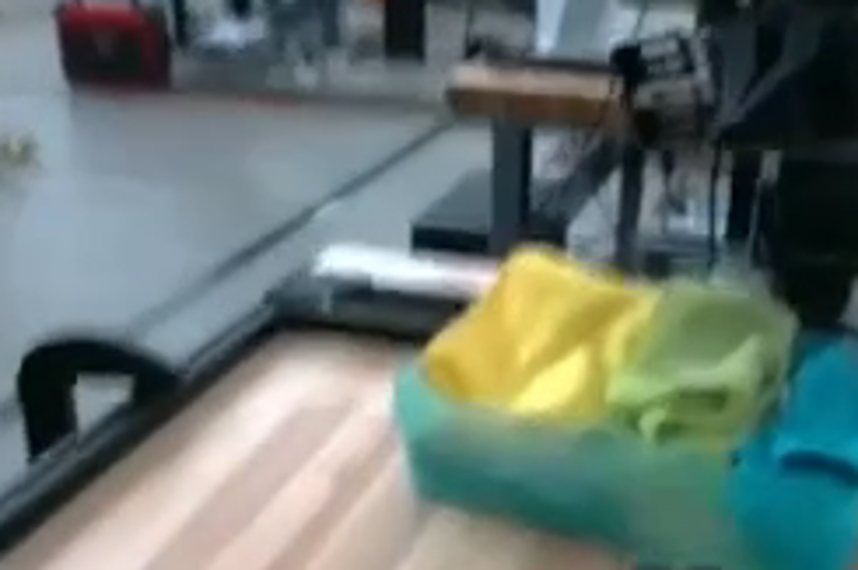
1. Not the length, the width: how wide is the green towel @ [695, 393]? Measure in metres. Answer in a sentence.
The real-world width of the green towel @ [695, 393] is close to 0.082 m.
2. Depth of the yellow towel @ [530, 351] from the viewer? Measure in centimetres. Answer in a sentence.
The camera is separated from the yellow towel @ [530, 351] by 65.3 cm.
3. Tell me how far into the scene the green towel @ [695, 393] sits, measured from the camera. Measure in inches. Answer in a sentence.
In camera coordinates, the green towel @ [695, 393] has a depth of 23.3 in.
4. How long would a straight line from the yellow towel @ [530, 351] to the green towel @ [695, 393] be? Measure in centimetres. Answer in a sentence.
Taking depth into account, the yellow towel @ [530, 351] and the green towel @ [695, 393] are 11.0 cm apart.
